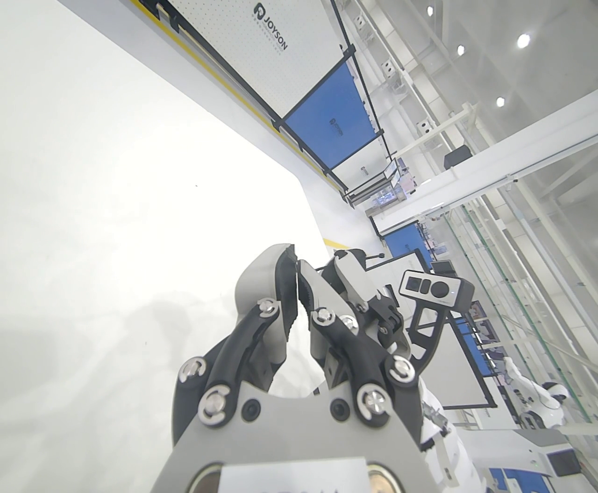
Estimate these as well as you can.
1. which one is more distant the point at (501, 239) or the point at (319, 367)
the point at (501, 239)
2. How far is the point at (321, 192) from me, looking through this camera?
approximately 2.72 m
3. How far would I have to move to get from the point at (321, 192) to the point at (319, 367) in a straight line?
approximately 2.58 m
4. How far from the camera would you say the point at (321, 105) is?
approximately 2.24 m
